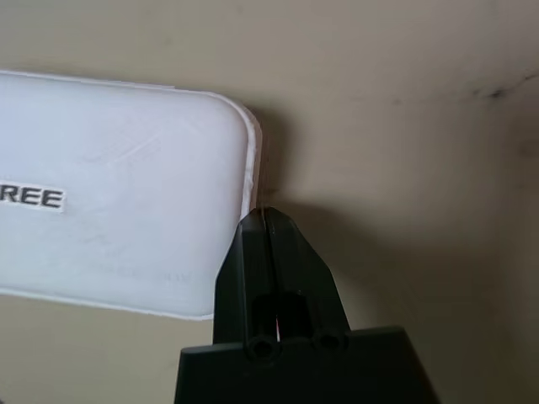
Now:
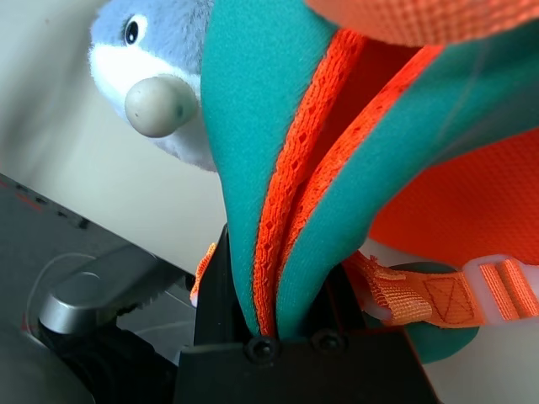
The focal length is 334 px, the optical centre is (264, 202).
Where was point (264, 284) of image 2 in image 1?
moved
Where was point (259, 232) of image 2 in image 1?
moved
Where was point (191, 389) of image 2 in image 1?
on the gripper
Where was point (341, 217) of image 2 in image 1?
out of view
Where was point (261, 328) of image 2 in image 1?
moved
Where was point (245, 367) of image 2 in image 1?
on the gripper
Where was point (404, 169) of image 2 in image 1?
out of view
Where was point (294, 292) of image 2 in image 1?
moved
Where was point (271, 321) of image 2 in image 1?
moved
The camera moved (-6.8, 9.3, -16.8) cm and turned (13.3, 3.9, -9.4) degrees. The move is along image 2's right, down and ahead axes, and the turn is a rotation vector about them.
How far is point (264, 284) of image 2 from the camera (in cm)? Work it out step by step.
In image 1: it moved, so can't triangulate
Depth by eye ≈ 7.5 cm
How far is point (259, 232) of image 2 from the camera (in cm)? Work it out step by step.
In image 1: it moved, so can't triangulate
Depth by eye ≈ 6.9 cm
